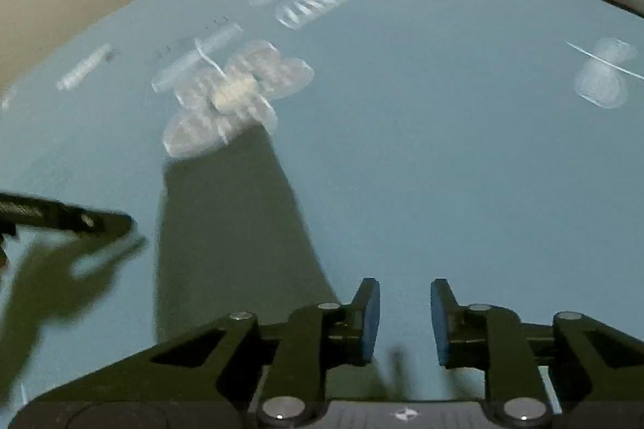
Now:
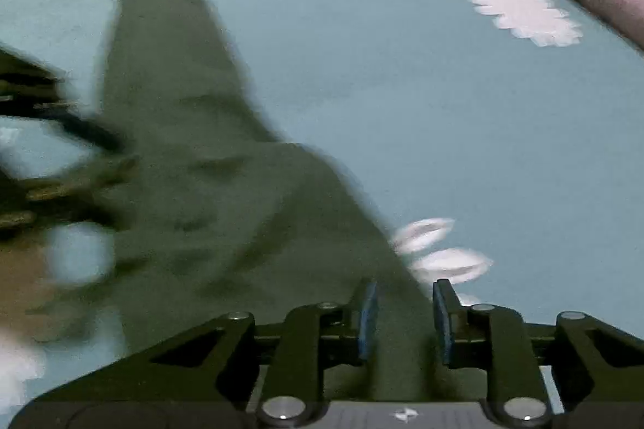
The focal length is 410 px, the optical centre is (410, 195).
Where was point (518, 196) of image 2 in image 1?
out of view
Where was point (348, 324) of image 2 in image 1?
on the gripper
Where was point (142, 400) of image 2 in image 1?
on the gripper
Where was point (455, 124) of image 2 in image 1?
out of view
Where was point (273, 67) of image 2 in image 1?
out of view
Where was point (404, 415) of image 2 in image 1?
on the gripper
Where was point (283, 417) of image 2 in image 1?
on the gripper
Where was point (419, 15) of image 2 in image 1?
hidden
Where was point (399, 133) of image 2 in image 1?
out of view
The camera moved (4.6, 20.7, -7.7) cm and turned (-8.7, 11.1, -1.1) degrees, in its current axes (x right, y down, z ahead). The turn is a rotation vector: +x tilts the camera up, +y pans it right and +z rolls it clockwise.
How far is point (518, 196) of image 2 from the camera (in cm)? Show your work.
Same point in image 1: out of view, so can't triangulate
Estimated depth ~ 21.8 cm
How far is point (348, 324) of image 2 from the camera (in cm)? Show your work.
Same point in image 1: it moves with the camera, so can't triangulate
Estimated depth ~ 9.8 cm
